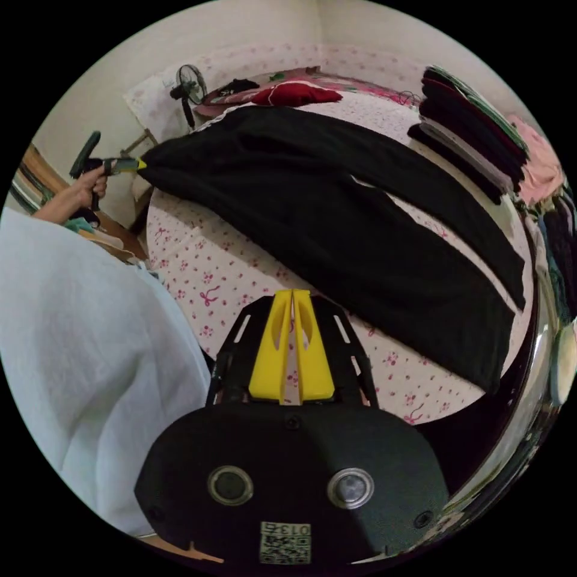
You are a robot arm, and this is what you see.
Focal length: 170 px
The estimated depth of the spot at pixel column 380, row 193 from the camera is 22 cm.
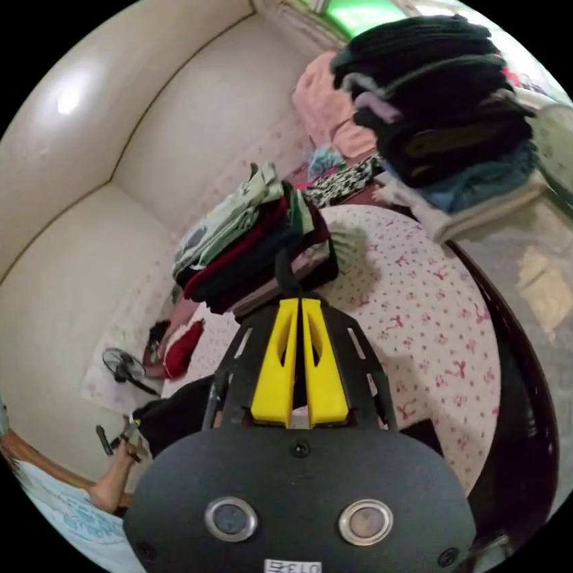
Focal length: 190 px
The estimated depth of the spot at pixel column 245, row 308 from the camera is 50 cm.
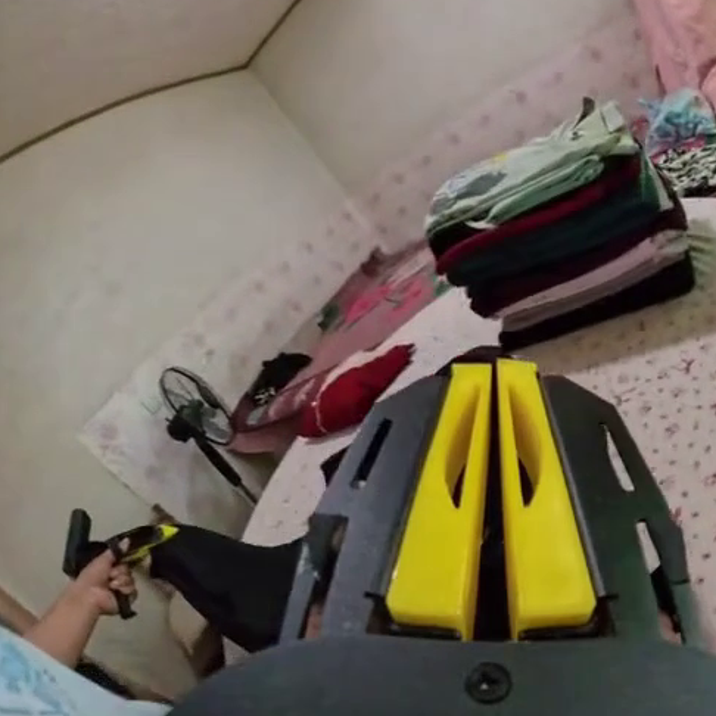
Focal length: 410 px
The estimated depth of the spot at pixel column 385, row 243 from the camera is 328 cm.
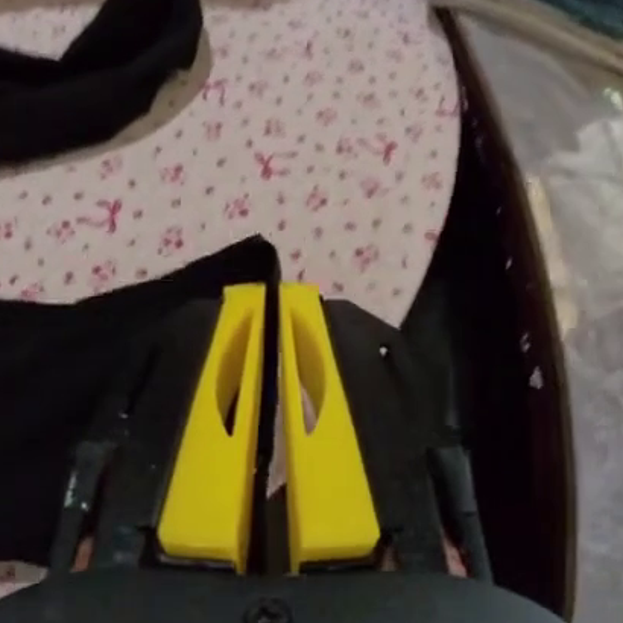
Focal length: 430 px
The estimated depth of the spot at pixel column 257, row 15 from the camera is 35 cm.
